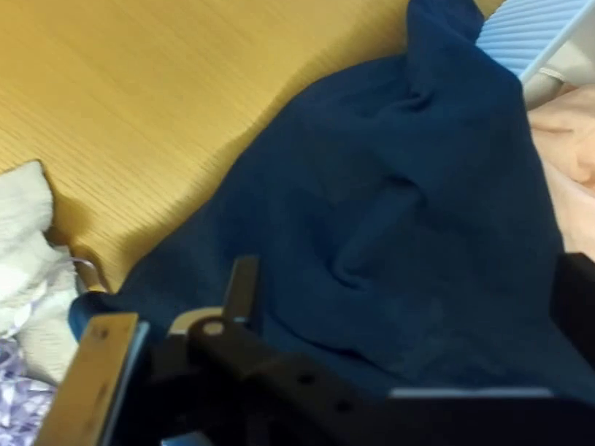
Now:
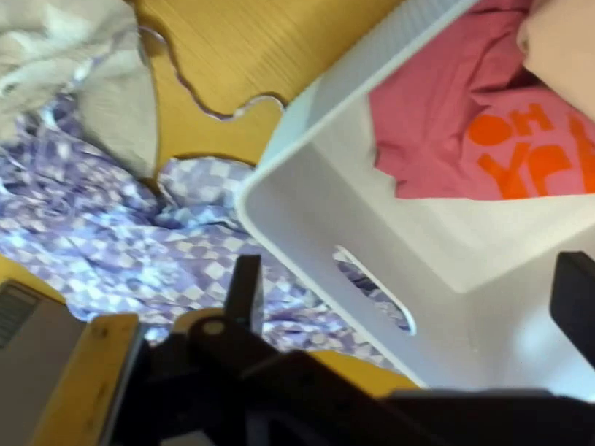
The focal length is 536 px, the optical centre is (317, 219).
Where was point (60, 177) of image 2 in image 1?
[7, 421]
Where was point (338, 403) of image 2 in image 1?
on the gripper
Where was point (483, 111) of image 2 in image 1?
hidden
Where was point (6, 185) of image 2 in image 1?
out of view
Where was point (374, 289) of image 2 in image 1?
out of view
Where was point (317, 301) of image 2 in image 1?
out of view
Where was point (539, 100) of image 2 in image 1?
hidden
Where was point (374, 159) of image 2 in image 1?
hidden
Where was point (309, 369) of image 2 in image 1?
on the gripper
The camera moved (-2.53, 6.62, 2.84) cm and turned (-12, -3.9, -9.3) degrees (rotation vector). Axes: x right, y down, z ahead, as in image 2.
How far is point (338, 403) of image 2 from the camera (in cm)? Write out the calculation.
Match in image 1: it moves with the camera, so can't triangulate
Depth ≈ 8.4 cm
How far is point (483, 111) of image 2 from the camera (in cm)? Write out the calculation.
Match in image 1: hidden, so can't triangulate
Depth ≈ 41.3 cm
